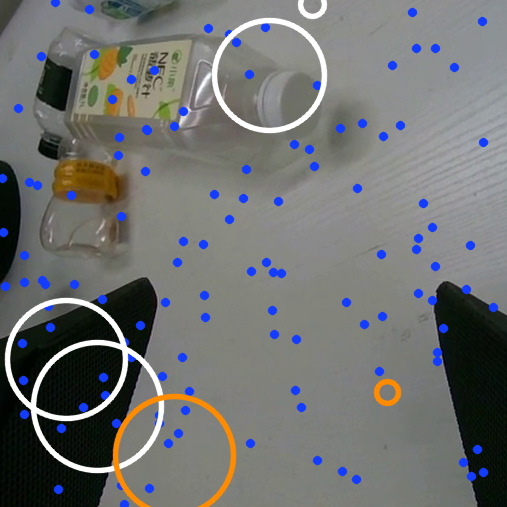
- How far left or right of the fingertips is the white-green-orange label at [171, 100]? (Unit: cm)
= left by 8.4
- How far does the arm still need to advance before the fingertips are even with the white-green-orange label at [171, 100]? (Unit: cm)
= 17.0
